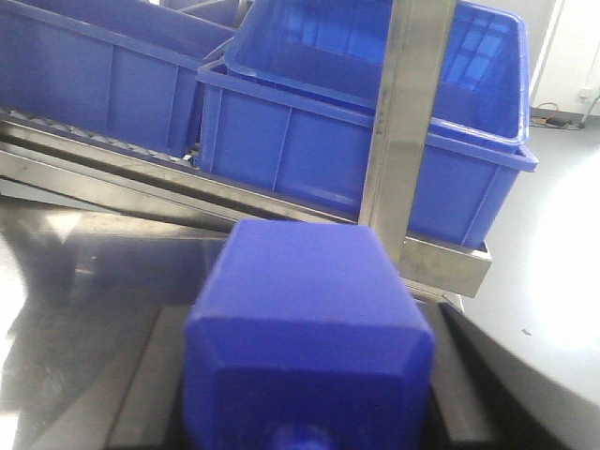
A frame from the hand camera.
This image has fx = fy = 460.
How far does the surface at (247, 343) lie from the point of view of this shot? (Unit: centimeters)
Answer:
About 7.2 centimeters.
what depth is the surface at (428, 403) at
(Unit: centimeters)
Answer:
The surface at (428, 403) sits about 8.1 centimeters away.
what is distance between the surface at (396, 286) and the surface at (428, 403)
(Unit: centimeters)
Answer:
2.1 centimeters
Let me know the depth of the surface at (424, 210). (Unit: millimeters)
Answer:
It's 664 millimeters away.
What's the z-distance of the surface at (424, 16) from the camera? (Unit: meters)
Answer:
It's about 0.496 meters away.
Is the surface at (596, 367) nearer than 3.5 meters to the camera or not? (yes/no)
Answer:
Yes.
